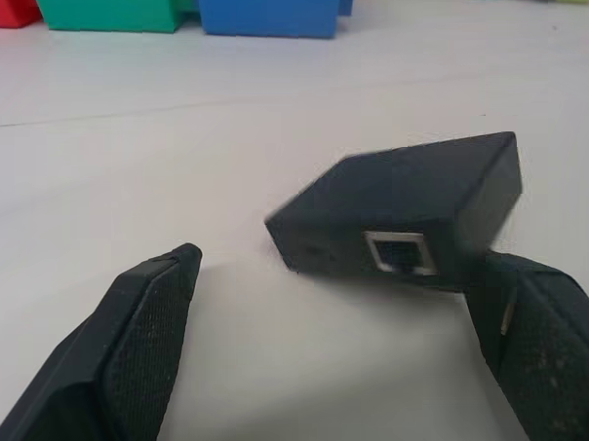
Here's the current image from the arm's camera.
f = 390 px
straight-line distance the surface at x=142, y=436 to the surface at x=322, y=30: 0.294 m
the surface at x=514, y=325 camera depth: 0.071 m
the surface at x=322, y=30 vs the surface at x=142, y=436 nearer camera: the surface at x=142, y=436
